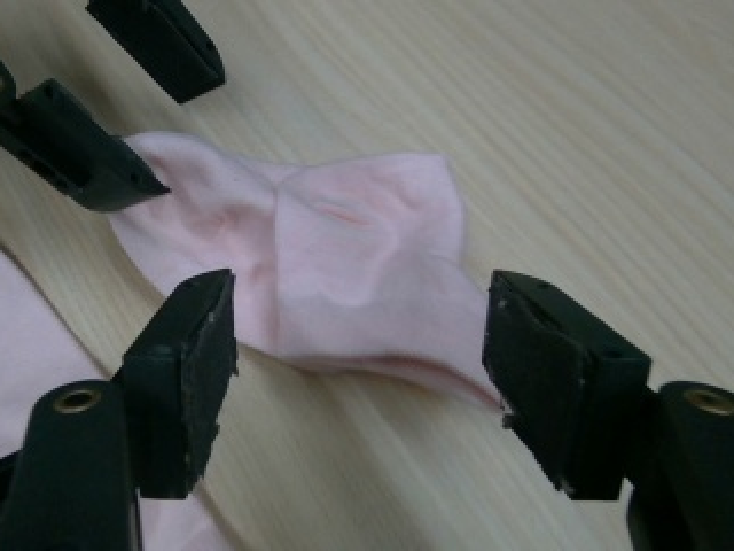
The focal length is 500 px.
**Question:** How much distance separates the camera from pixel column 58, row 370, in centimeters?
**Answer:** ~13.6 centimeters.

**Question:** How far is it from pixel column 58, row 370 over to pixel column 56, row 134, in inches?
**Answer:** ~2.6 inches.

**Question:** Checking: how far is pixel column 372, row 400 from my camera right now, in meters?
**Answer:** ~0.156 meters.

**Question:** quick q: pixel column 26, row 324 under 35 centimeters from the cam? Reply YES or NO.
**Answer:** YES.

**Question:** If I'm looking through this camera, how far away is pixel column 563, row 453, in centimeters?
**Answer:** ~7.6 centimeters.

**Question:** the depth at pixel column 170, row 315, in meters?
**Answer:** ~0.075 meters.

